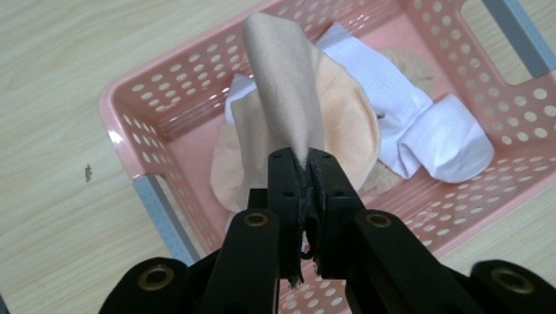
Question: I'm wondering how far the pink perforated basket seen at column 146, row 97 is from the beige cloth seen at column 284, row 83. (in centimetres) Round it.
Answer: 16 cm

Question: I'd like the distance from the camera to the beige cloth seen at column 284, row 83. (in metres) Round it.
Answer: 0.12 m

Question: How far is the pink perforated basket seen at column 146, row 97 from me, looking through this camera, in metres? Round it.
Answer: 0.23 m

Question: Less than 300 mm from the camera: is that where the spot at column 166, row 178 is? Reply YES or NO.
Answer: YES

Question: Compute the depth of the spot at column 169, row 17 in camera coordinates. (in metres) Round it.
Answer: 0.29 m

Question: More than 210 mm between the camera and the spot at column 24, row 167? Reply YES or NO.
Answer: YES

